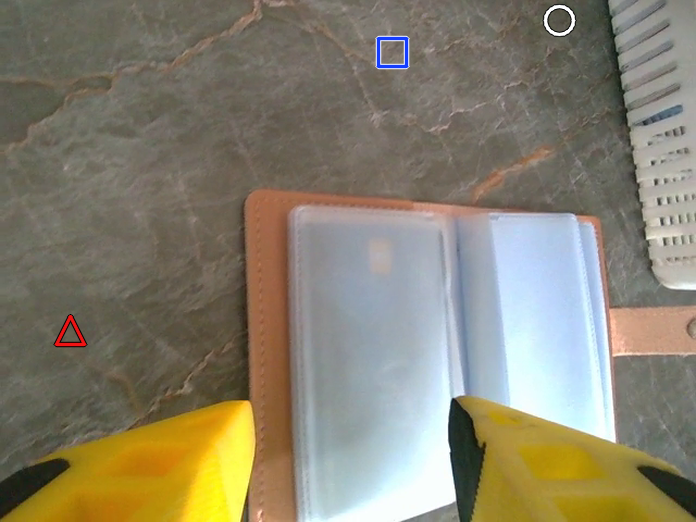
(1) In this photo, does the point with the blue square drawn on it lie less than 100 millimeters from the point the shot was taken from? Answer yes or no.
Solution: No.
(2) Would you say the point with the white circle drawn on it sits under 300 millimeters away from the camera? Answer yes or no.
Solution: Yes.
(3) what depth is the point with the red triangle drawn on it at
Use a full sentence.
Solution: The distance between the lens and the point with the red triangle drawn on it is 108 millimeters.
